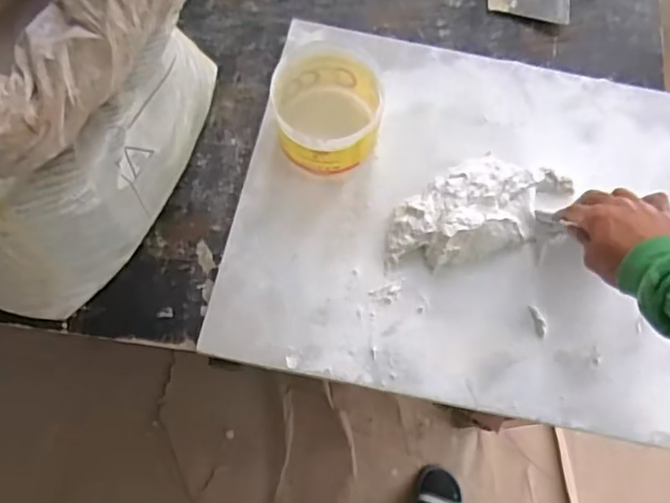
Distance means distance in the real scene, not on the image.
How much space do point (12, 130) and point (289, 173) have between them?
12.44 inches

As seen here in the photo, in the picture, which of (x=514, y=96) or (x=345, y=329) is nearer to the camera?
(x=345, y=329)

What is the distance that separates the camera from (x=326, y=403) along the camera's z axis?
130.2 cm

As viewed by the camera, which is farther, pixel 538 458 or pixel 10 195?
pixel 538 458

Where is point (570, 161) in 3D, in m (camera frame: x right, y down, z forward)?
(0.273, -0.104, 0.666)

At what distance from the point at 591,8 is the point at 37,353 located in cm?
121.9

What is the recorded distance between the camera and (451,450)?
1.312m

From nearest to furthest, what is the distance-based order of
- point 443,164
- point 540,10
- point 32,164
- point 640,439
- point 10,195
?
point 32,164, point 10,195, point 640,439, point 443,164, point 540,10

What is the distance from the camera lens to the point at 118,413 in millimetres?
1335

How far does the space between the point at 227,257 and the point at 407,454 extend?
0.875 meters

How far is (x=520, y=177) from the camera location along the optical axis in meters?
0.635

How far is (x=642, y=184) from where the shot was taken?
654 millimetres

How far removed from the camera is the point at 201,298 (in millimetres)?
616

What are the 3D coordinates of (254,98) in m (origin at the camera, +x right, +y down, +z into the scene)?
(-0.094, -0.179, 0.691)

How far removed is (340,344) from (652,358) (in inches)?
12.57

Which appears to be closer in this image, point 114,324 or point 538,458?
point 114,324

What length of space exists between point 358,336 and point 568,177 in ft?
1.009

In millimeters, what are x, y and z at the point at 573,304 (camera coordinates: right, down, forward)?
(254, 56, 613)

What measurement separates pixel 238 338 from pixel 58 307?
180mm

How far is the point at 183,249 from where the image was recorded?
2.070ft

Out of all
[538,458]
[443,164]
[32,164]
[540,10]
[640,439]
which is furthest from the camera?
[538,458]

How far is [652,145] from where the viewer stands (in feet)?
2.168

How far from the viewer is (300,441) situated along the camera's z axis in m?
1.303
